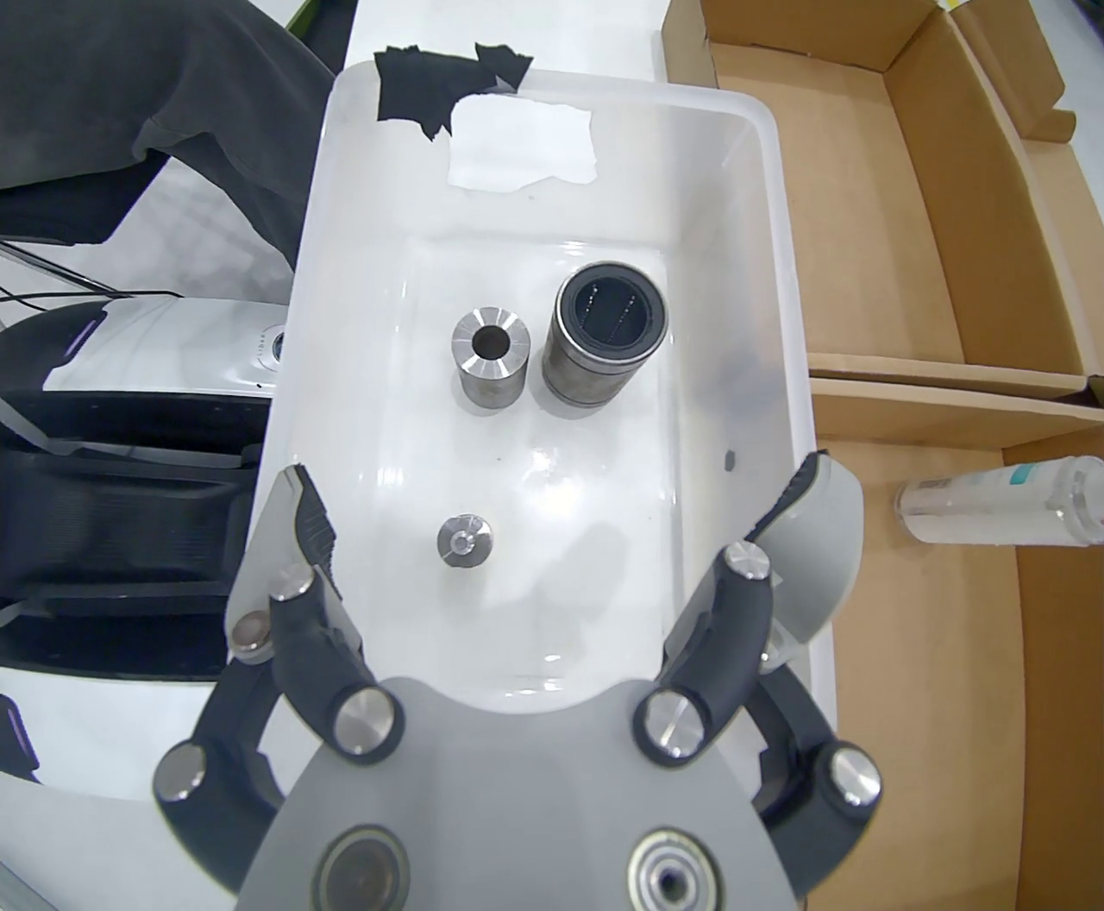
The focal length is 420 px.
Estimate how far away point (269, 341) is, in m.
0.491
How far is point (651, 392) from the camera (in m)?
0.254
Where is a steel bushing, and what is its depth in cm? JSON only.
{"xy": [492, 353], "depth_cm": 20.3}
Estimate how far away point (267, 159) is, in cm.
39.0
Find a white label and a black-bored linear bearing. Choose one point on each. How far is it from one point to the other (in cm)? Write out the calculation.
White label: at (517, 142), depth ≈ 20.1 cm
Black-bored linear bearing: at (605, 331), depth ≈ 20.3 cm
Offset in the image plane ≈ 10.4 cm
Depth offset = 20.3 - 20.1 = 0.2 cm
Straight-line distance = sqrt(offset in the image plane^2 + depth offset^2) = sqrt(10.4^2 + 0.2^2) = 10.4 cm
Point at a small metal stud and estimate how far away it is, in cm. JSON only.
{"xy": [467, 538], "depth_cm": 20.5}
